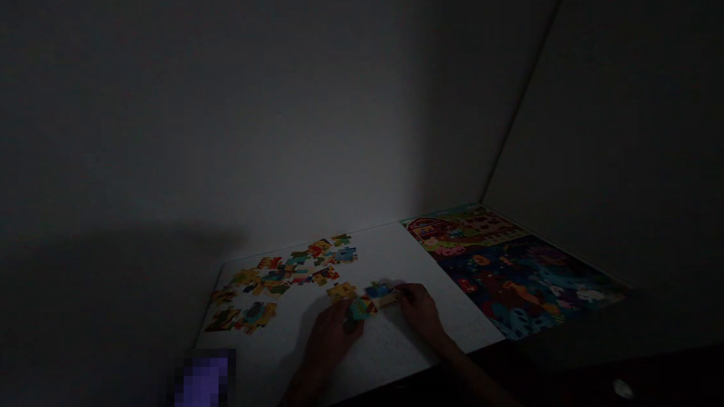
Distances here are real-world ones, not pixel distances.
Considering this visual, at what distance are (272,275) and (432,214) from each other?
0.57 metres

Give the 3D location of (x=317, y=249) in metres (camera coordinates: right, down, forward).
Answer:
(-0.136, 0.190, 0.618)

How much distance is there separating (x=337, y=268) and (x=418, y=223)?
329 millimetres

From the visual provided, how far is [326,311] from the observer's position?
383 mm

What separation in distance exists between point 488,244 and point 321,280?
1.575ft

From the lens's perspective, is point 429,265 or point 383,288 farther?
point 429,265

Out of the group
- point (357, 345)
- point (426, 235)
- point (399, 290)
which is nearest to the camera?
point (357, 345)

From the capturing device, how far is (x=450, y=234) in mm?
605

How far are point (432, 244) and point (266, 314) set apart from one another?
477 millimetres

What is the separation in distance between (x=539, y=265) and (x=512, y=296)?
0.14 m

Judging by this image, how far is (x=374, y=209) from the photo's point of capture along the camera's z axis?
673mm

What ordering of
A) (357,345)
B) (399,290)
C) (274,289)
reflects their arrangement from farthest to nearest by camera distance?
(274,289) > (399,290) > (357,345)

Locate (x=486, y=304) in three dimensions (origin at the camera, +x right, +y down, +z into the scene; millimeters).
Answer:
(263, 282, 398)

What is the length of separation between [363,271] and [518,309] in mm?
343

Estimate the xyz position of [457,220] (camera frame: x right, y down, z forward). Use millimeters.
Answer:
(328, 77, 677)

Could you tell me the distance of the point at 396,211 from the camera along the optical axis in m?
0.69

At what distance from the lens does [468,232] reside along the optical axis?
0.61 metres

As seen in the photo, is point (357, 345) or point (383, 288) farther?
point (383, 288)

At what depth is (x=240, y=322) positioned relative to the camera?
0.43 meters

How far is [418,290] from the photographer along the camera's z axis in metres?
0.39

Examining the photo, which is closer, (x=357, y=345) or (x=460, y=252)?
(x=357, y=345)

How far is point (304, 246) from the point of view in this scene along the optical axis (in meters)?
0.64

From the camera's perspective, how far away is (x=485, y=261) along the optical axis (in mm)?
499
